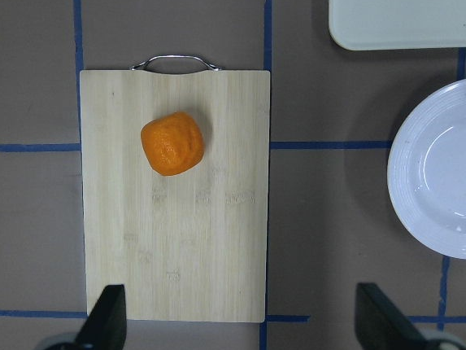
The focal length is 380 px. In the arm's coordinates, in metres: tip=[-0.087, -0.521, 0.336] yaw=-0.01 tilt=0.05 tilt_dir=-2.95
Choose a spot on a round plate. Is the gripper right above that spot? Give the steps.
Round plate: at (427, 159)
Spot straight below the gripper: (229, 174)
Error right in the image ≈ 0.245 m
Error up in the image ≈ 0.018 m
Image right, in the arm's axes = (cos(yaw), sin(yaw)) = (cos(-0.01), sin(-0.01)) = (1.000, -0.010)
Image up, in the arm's axes = (-sin(yaw), cos(yaw)) = (0.010, 1.000)
Move = error right × image right + error up × image up = 0.245 × (1.000, -0.010) + 0.018 × (0.010, 1.000) = (0.245, 0.016) m
New position = tip + move = (-0.087, -0.521) + (0.245, 0.016) = (0.158, -0.505) m
Distance to move = √(0.245² + 0.016²) = 0.246 m
Lined up (within 0.02 m)? 0.246 ≥ 0.02, so no
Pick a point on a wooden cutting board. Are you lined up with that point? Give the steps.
Wooden cutting board: at (181, 238)
Spot straight below the gripper: (229, 174)
Error right in the image ≈ -0.063 m
Error up in the image ≈ -0.085 m
Image right, in the arm's axes = (cos(yaw), sin(yaw)) = (cos(-0.01), sin(-0.01)) = (1.000, -0.010)
Image up, in the arm's axes = (-sin(yaw), cos(yaw)) = (0.010, 1.000)
Move = error right × image right + error up × image up = -0.063 × (1.000, -0.010) + (-0.085) × (0.010, 1.000) = (-0.064, -0.084) m
New position = tip + move = (-0.087, -0.521) + (-0.064, -0.084) = (-0.151, -0.605) m
Distance to move = √((-0.064)² + (-0.084)²) = 0.106 m
Lined up (within 0.02 m)? 0.106 ≥ 0.02, so no
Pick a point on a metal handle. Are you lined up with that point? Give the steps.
Metal handle: at (141, 66)
Spot straight below the gripper: (229, 174)
Error right in the image ≈ -0.109 m
Error up in the image ≈ 0.140 m
Image right, in the arm's axes = (cos(yaw), sin(yaw)) = (cos(-0.01), sin(-0.01)) = (1.000, -0.010)
Image up, in the arm's axes = (-sin(yaw), cos(yaw)) = (0.010, 1.000)
Move = error right × image right + error up × image up = -0.109 × (1.000, -0.010) + 0.140 × (0.010, 1.000) = (-0.108, 0.141) m
New position = tip + move = (-0.087, -0.521) + (-0.108, 0.141) = (-0.195, -0.380) m
Distance to move = √((-0.108)² + 0.141²) = 0.178 m
Lined up (within 0.02 m)? 0.178 ≥ 0.02, so no
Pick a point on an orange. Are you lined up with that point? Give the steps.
Orange: at (172, 141)
Spot straight below the gripper: (229, 174)
Error right in the image ≈ -0.064 m
Error up in the image ≈ 0.048 m
Image right, in the arm's axes = (cos(yaw), sin(yaw)) = (cos(-0.01), sin(-0.01)) = (1.000, -0.010)
Image up, in the arm's axes = (-sin(yaw), cos(yaw)) = (0.010, 1.000)
Move = error right × image right + error up × image up = -0.064 × (1.000, -0.010) + 0.048 × (0.010, 1.000) = (-0.064, 0.049) m
New position = tip + move = (-0.087, -0.521) + (-0.064, 0.049) = (-0.151, -0.472) m
Distance to move = √((-0.064)² + 0.049²) = 0.081 m
Lined up (within 0.02 m)? 0.081 ≥ 0.02, so no
